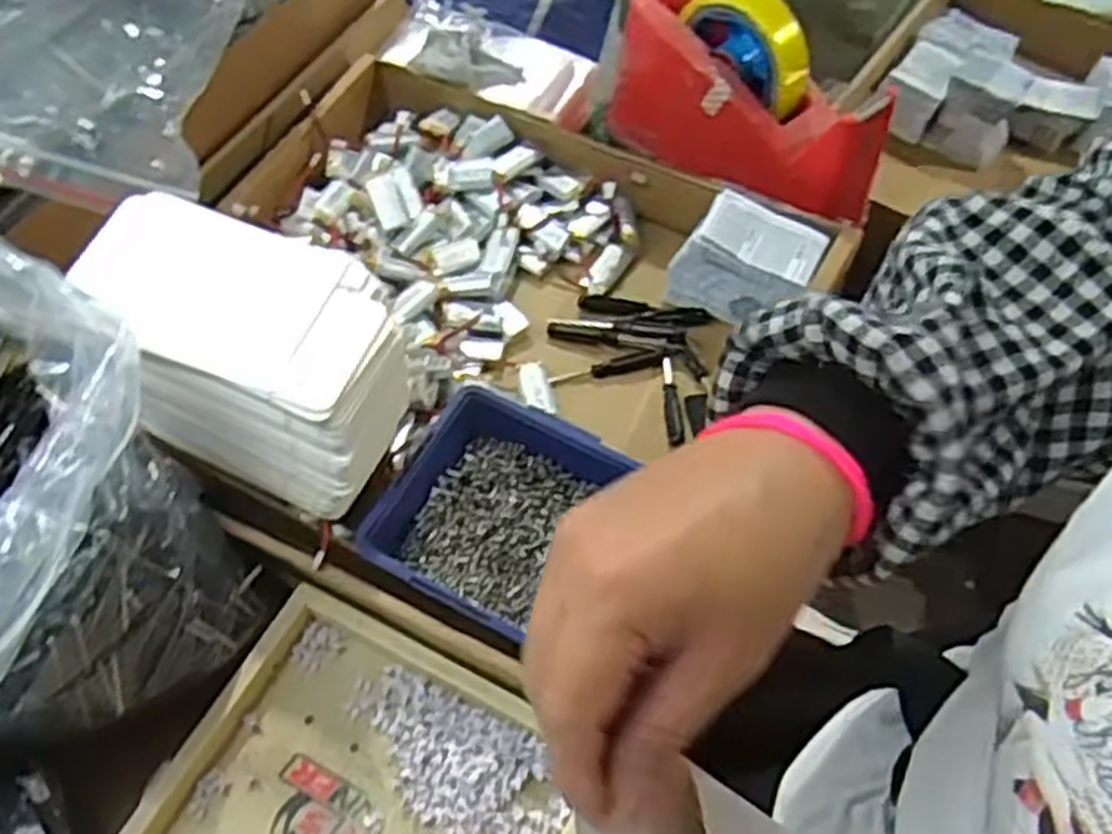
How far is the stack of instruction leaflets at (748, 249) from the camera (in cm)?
59.8
